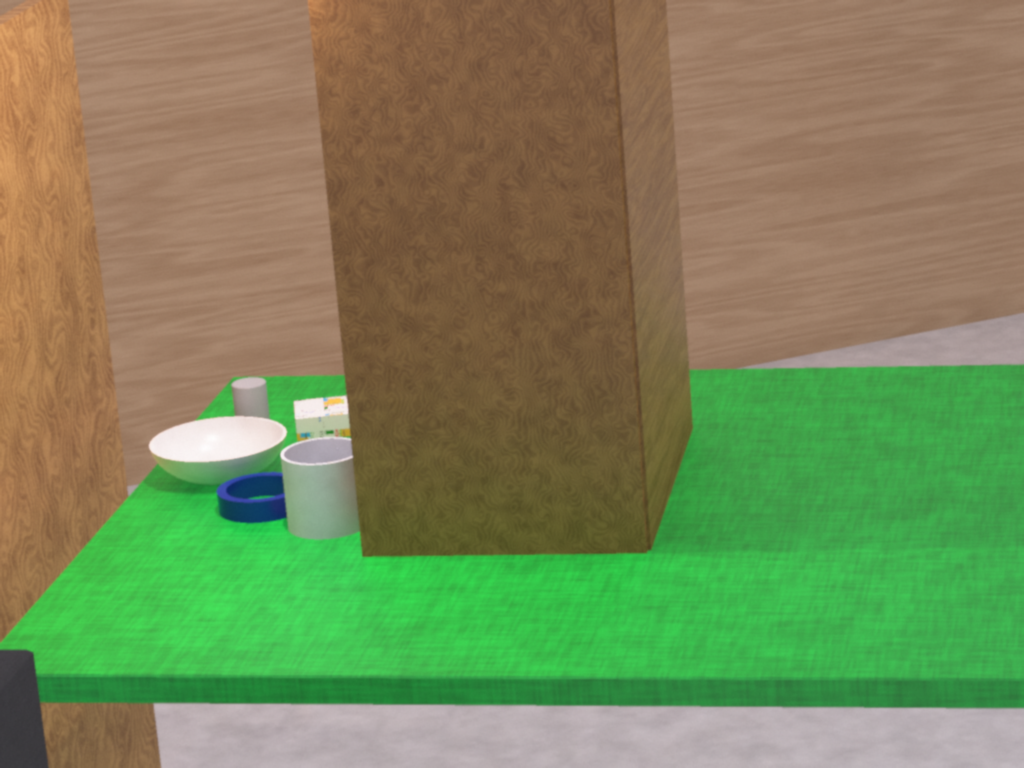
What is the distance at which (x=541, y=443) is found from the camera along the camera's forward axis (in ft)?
10.329

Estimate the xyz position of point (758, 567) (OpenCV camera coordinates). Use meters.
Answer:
(0.246, 0.183, 3.105)

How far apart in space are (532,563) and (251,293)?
3.084m

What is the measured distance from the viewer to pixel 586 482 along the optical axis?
3.154m

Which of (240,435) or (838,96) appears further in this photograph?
(838,96)

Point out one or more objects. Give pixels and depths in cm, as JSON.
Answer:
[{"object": "bowl", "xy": [218, 448], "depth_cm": 355.4}, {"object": "mug", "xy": [320, 488], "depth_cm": 326.2}]

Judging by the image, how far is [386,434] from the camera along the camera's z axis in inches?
124.94

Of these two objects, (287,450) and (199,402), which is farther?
(199,402)

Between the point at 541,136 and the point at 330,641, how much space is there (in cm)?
53.4

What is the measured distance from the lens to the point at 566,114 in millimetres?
3037

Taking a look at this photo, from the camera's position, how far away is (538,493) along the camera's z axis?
3.166 meters

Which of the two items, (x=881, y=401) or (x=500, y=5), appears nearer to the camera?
(x=500, y=5)

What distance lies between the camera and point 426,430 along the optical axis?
3165mm

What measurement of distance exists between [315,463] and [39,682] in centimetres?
47.6

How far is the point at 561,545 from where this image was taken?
3.180 metres

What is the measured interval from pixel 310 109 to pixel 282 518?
286.3 cm

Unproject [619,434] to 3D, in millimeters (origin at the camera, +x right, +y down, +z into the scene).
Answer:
(108, 51, 3131)

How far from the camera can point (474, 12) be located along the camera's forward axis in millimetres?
3020
